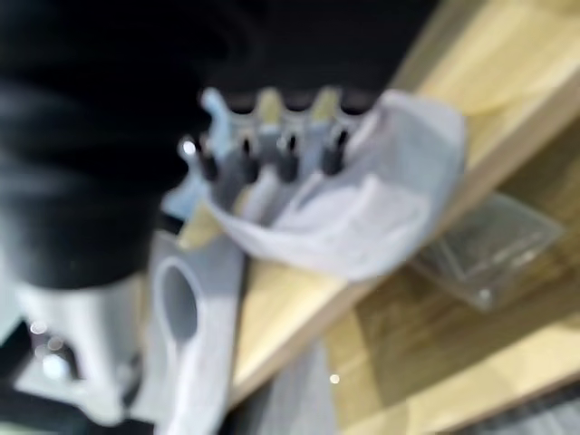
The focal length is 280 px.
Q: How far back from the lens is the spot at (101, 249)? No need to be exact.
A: Around 0.06 metres
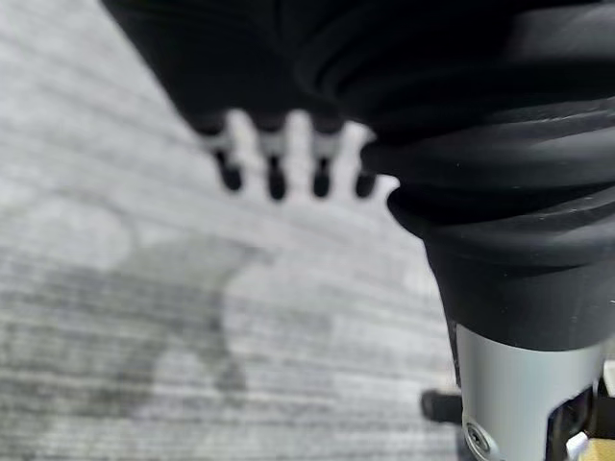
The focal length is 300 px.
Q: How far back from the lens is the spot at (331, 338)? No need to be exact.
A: Around 0.36 metres
